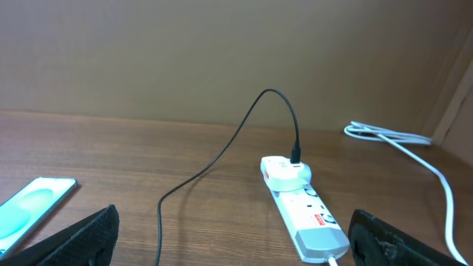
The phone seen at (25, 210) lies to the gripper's left.
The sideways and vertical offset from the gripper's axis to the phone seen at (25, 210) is 283 mm left and 157 mm down.
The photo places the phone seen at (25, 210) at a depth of 320 mm.
